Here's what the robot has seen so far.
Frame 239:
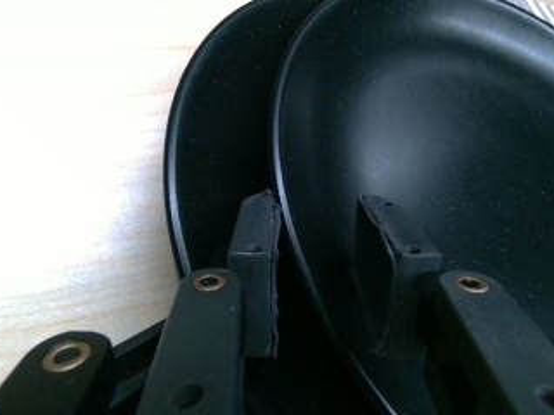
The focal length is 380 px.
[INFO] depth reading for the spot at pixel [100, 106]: 14 centimeters
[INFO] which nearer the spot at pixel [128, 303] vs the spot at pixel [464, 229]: the spot at pixel [128, 303]
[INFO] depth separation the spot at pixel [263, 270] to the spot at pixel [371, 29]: 9 centimeters
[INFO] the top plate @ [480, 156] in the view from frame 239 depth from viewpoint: 17 centimeters
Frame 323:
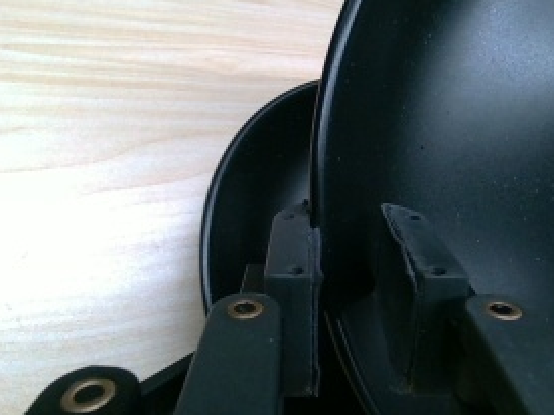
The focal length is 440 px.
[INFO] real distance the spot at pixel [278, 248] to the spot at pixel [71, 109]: 16 centimeters
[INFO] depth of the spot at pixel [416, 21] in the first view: 18 centimeters
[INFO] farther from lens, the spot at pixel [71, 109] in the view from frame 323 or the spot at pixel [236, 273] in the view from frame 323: the spot at pixel [71, 109] in the view from frame 323
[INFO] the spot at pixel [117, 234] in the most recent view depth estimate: 18 centimeters
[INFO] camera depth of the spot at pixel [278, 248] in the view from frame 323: 9 centimeters
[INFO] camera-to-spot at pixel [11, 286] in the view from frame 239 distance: 11 centimeters
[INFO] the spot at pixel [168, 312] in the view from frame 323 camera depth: 17 centimeters
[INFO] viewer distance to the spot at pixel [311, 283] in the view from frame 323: 8 centimeters
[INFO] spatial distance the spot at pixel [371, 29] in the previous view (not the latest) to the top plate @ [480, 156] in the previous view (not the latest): 8 centimeters
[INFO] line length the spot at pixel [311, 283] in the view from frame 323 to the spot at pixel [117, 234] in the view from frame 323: 12 centimeters
